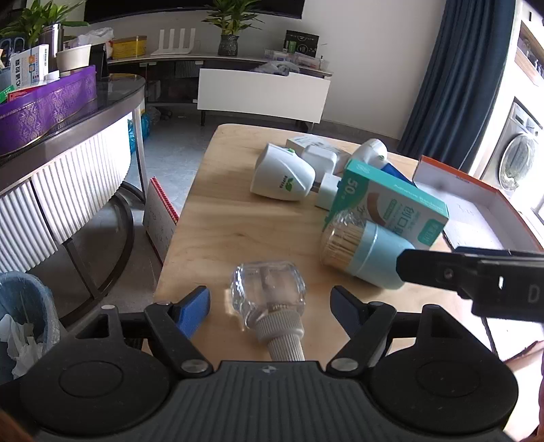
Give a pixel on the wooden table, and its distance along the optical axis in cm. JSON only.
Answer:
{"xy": [221, 231], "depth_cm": 21.8}

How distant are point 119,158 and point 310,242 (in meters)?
0.461

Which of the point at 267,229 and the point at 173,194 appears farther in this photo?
the point at 173,194

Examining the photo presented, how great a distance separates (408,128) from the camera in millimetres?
1431

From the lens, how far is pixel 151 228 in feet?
2.069

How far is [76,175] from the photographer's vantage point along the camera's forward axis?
32.7cm

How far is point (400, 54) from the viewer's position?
1.170 meters

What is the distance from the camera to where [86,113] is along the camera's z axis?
10.34 inches

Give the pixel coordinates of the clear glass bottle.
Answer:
(268, 292)

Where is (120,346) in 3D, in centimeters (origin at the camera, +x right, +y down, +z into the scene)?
(-4.5, 3.4, 6.1)

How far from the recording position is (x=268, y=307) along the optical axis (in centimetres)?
13.1

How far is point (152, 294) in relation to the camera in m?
0.563

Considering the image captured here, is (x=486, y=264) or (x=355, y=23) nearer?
(x=486, y=264)

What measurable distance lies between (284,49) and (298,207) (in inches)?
54.72

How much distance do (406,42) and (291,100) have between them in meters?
0.981

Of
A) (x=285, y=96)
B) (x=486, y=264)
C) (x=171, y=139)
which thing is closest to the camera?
(x=486, y=264)

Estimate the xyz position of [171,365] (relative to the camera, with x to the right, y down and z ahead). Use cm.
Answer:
(-2.8, 3.8, 6.2)

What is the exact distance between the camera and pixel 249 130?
1.340ft

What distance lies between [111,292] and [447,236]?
0.695 meters
